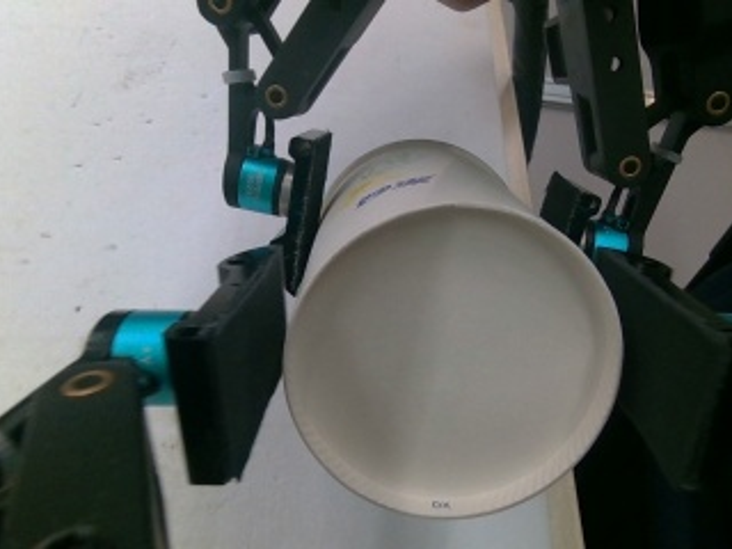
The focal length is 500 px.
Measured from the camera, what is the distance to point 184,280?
0.229m

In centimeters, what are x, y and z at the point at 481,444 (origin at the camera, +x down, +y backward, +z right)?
(3.0, -8.5, 2.0)

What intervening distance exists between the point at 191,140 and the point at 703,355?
259mm

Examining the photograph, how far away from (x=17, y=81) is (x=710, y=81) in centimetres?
33.5

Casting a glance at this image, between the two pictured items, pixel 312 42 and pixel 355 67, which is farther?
pixel 355 67

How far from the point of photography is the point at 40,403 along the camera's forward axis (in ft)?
0.210

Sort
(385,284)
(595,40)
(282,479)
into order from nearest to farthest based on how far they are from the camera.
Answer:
(385,284)
(595,40)
(282,479)

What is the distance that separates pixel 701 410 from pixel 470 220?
44mm

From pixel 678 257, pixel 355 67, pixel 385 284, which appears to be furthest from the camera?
pixel 678 257

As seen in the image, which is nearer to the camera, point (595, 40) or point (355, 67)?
point (595, 40)

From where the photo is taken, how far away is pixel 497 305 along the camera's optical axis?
79 mm

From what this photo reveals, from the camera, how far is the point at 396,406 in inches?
3.30

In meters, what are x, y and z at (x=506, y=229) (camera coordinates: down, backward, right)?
(-0.007, -0.075, 0.022)

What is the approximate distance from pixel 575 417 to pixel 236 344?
2.27 inches

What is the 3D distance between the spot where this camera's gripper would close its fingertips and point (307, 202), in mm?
38

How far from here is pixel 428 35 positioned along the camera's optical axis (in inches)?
12.42

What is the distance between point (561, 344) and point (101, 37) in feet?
1.101

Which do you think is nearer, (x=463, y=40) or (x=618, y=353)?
(x=618, y=353)

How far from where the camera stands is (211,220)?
0.245 meters

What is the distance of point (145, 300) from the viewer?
0.224 m

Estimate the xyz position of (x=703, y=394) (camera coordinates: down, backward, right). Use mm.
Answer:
(17, -69, 49)

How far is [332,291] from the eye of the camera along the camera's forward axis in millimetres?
80

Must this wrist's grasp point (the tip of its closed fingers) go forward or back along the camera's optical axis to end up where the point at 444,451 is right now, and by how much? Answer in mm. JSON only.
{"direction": "back", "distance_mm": 26}

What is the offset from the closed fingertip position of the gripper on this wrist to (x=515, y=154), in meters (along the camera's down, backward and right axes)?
(-0.072, -0.156, 0.066)

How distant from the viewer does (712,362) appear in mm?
67

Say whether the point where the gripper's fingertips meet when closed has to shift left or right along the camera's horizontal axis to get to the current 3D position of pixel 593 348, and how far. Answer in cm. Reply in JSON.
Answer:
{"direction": "right", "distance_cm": 2.1}

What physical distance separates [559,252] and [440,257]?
19 millimetres
